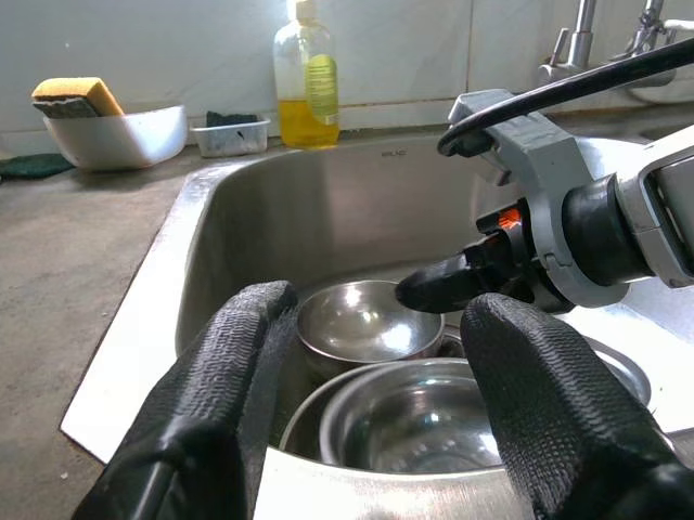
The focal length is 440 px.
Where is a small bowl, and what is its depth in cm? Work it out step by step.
Position in the image: (131, 141)
Edges: (114, 116), (119, 170)
Size in the image = √((119 − 114)² + (170 − 116)²) = 54 px
True size ≈ 5.4 cm
Distance = focal length × true size ÷ size in the image = 440 × 5.4 ÷ 54 = 44.0 cm
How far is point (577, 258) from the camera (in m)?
0.190
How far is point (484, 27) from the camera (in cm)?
56.8
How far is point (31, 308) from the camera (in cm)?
20.6
